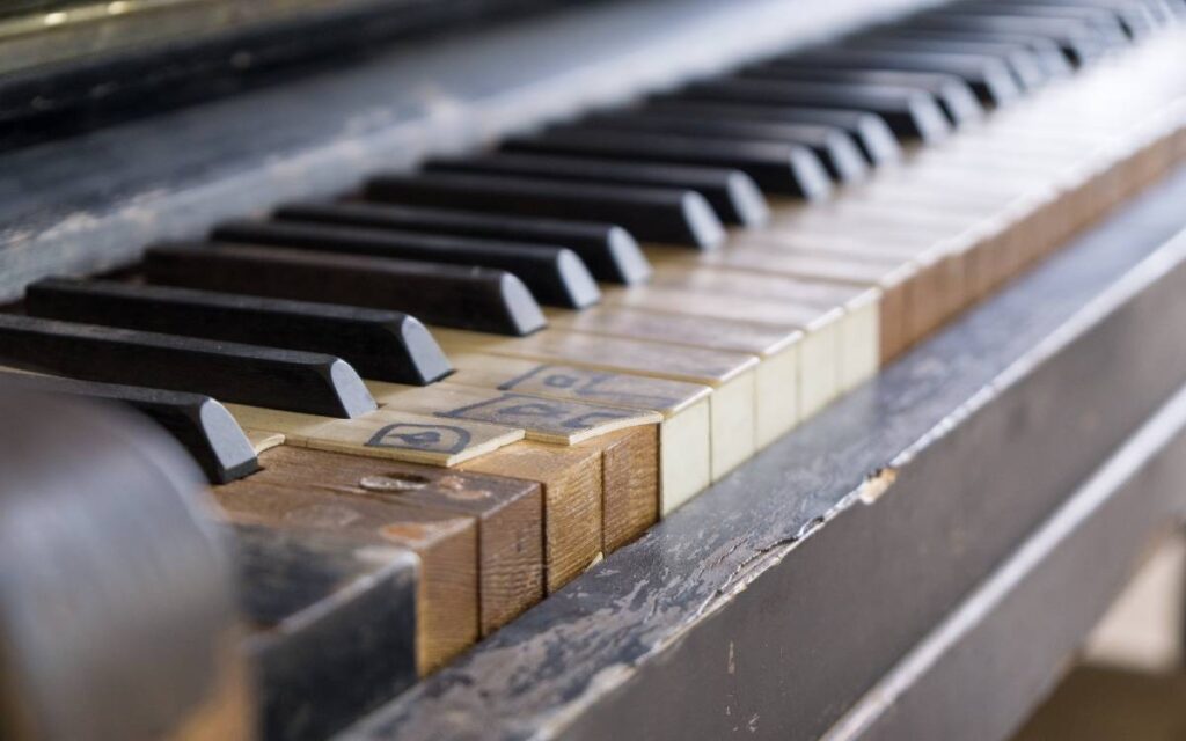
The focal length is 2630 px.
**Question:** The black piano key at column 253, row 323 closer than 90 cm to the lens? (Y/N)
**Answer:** Y

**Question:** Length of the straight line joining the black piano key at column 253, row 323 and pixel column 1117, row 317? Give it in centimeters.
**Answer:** 23

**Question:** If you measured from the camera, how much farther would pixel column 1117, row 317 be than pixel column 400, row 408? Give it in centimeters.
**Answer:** 16

